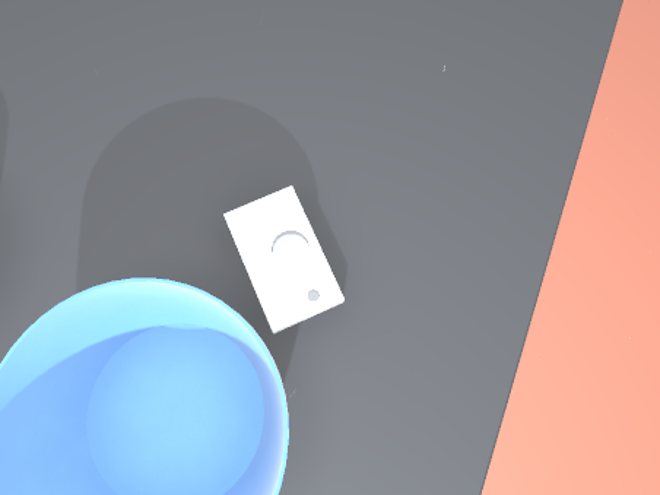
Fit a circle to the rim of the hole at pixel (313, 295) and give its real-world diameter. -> 0.7 cm.
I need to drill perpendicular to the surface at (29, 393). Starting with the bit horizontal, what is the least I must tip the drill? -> 8 deg.
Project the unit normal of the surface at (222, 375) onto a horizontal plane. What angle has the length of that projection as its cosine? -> 90 deg.
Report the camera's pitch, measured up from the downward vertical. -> 12 deg.
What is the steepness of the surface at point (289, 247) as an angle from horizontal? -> 0 deg.
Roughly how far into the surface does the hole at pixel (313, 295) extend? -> 0.8 cm.
